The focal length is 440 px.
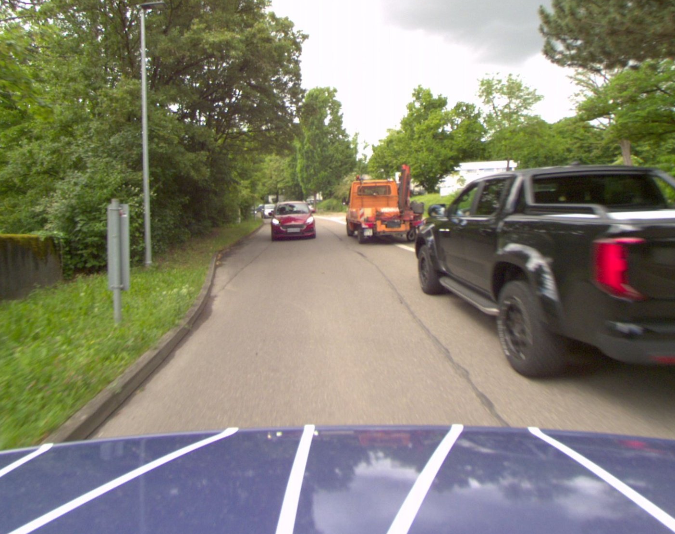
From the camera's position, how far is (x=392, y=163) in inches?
1575

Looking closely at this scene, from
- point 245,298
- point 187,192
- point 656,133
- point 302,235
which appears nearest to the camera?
point 245,298

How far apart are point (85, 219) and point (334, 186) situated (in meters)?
51.5

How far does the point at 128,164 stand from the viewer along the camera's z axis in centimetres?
1036

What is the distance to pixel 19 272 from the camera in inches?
269

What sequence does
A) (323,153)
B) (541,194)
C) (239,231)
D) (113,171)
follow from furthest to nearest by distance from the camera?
(323,153) → (239,231) → (113,171) → (541,194)

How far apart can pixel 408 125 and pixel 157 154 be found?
35.1 metres

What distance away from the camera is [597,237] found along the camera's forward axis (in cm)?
282

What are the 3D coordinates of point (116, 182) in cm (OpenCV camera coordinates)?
(-495, -186, 929)

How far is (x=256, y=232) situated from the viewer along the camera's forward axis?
23.5 metres

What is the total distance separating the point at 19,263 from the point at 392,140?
138 feet

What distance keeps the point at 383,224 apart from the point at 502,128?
1113 inches

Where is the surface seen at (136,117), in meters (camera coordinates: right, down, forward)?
(-4.92, -3.61, 9.92)

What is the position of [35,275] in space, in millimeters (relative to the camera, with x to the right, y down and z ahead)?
(-5392, 153, 7529)

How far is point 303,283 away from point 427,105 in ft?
123

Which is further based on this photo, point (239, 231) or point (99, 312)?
point (239, 231)

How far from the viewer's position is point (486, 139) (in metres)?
38.2

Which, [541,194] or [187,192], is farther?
[187,192]

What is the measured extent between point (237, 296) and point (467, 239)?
466 cm

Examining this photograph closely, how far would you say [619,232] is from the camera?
2.83 metres

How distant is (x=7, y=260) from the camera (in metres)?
6.44

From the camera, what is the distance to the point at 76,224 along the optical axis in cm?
868

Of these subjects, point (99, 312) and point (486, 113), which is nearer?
point (99, 312)
